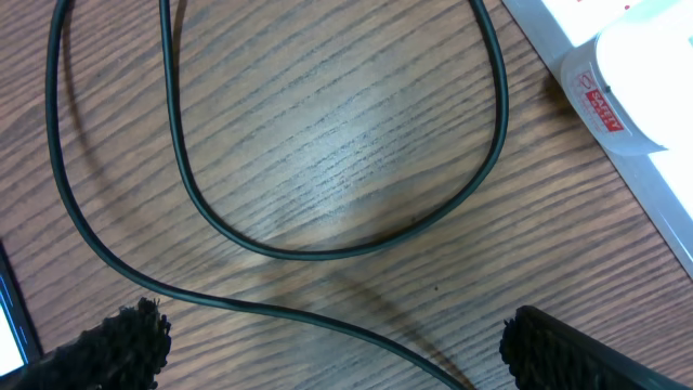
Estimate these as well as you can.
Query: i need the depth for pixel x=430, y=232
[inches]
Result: Roughly 6.8 in from the viewpoint.
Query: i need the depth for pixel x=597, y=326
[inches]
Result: Roughly 6.6 in from the viewpoint.
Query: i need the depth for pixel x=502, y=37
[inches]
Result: Roughly 6.6 in from the viewpoint.
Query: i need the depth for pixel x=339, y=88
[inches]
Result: Roughly 6.9 in from the viewpoint.
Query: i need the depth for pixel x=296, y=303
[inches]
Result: Roughly 7.0 in from the viewpoint.
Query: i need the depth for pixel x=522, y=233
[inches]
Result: Roughly 6.7 in from the viewpoint.
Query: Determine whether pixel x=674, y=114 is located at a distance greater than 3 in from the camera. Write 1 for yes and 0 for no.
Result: 1
